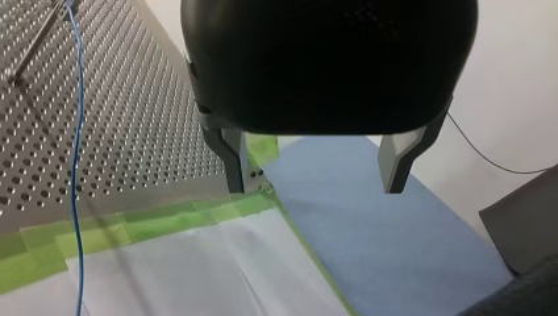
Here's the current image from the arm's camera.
The distance between the lens and point <28, 266> is 35.5 centimeters.
Seen from the camera, point <340, 171> lies at a depth of 106.7 centimeters.
Point <177, 116> lies at roughly 68.9 centimeters from the camera.
